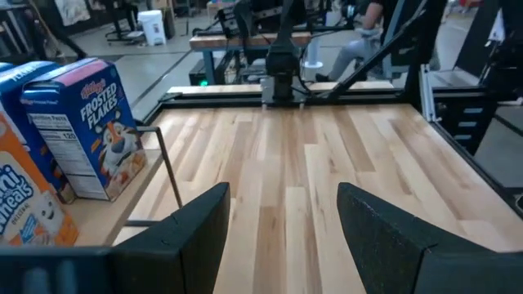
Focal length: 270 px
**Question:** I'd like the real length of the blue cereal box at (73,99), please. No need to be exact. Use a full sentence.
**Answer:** Tip to tip, the blue cereal box at (73,99) measures about 127 mm.

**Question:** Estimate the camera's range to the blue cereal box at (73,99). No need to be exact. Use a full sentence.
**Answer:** The blue cereal box at (73,99) lies at roughly 215 mm from the camera.

